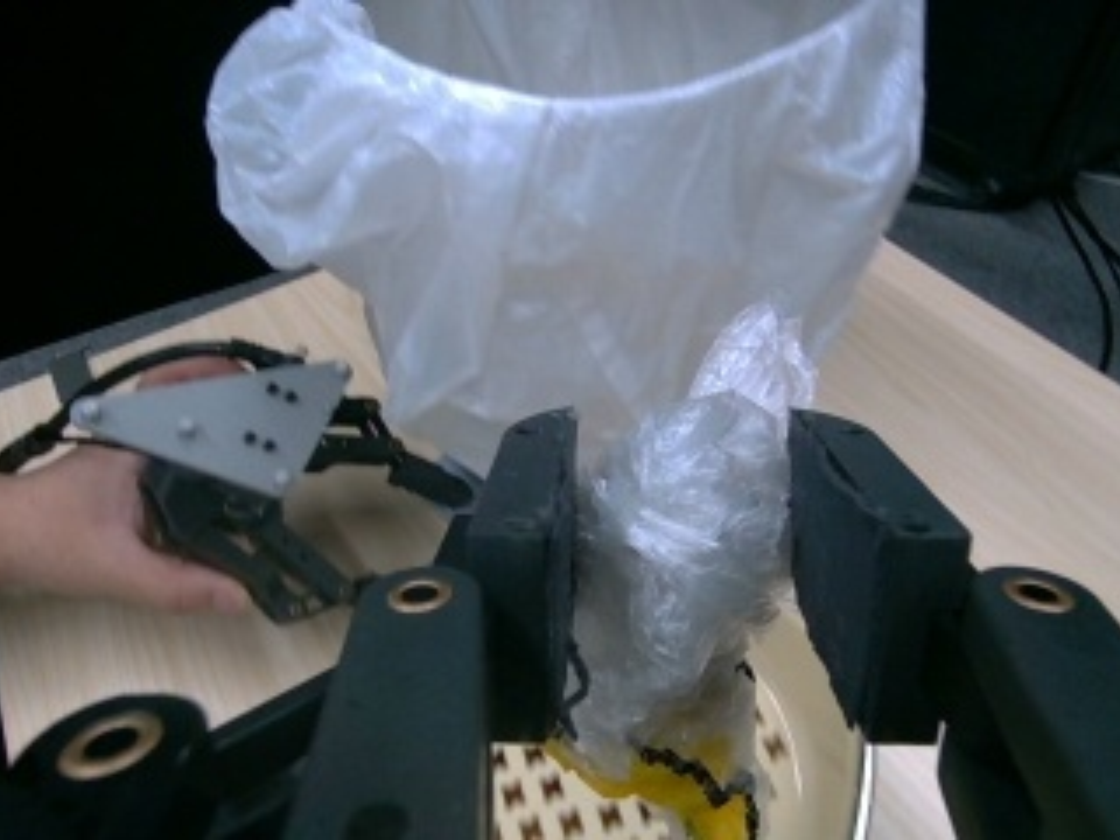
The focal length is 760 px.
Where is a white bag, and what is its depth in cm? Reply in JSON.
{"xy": [572, 169], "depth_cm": 21.7}
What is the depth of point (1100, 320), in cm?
142.6
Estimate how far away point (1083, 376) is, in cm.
47.3
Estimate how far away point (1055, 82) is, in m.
1.447
